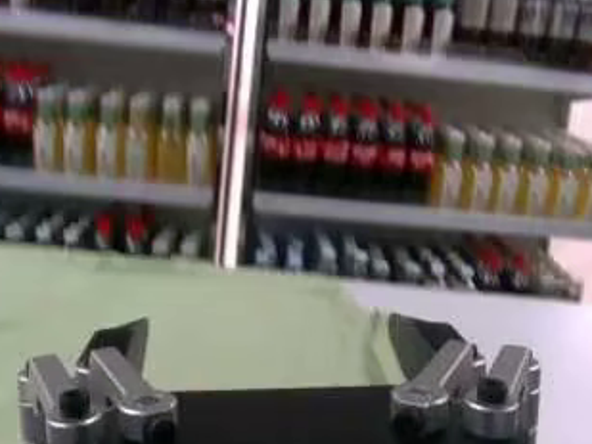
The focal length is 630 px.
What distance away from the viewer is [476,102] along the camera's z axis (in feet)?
4.749

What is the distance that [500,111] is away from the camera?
146.3 centimetres

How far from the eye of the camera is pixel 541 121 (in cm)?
148.7

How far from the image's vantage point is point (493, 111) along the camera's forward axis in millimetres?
1458
